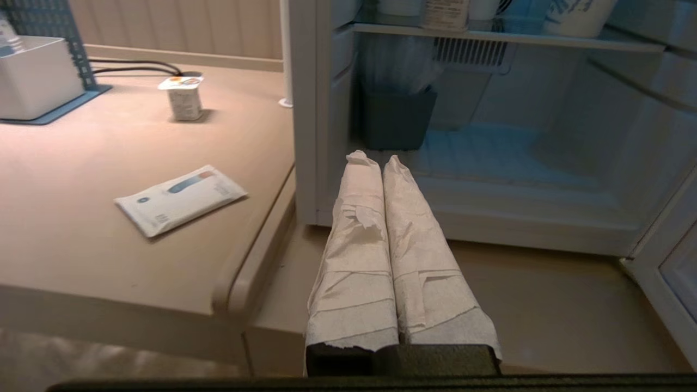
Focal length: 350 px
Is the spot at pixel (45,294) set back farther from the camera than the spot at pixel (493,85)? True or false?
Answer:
false
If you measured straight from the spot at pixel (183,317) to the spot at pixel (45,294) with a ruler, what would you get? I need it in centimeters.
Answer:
13.3
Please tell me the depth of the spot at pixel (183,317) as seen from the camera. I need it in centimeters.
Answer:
31.9
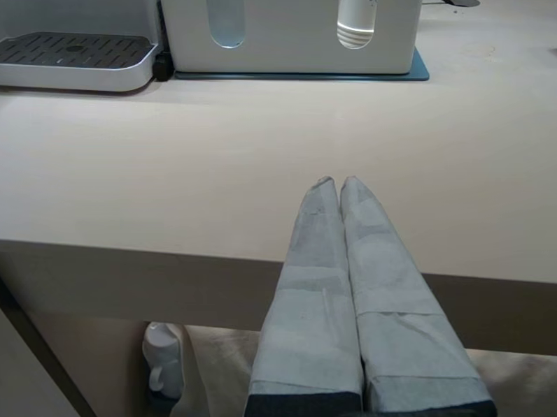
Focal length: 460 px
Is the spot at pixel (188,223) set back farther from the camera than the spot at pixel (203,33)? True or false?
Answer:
false
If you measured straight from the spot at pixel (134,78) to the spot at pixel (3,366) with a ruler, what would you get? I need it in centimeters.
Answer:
33.7
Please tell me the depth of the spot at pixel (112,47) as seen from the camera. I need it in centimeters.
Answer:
54.8
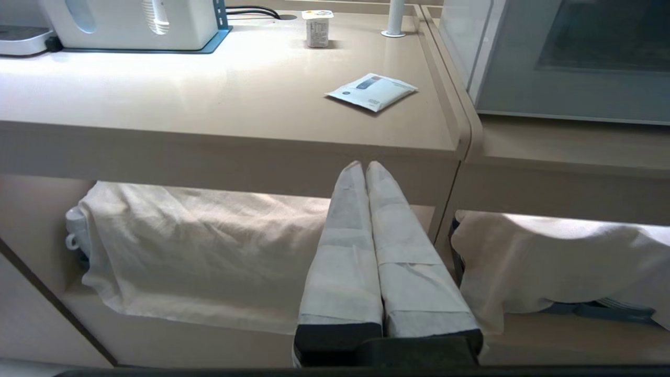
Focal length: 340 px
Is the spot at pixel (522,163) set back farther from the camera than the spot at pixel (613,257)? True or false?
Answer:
false
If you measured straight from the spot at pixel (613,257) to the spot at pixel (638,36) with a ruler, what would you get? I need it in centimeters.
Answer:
47.7
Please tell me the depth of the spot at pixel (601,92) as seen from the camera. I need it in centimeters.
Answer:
45.0
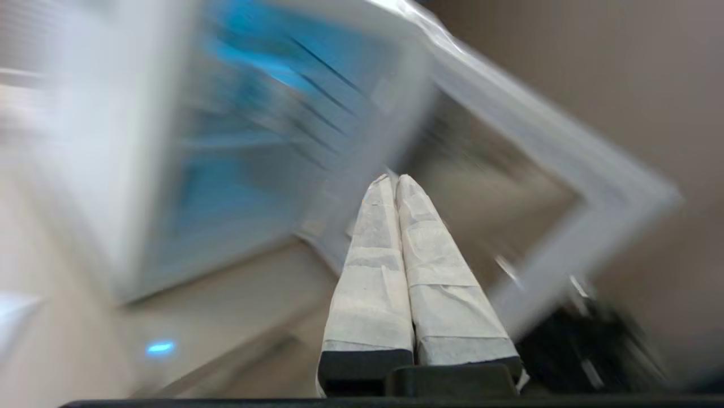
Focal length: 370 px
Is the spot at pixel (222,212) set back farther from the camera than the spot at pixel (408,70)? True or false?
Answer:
true
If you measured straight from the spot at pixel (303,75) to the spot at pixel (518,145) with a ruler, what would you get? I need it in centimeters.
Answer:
38.5
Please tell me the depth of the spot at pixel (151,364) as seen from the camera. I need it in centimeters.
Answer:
46.5
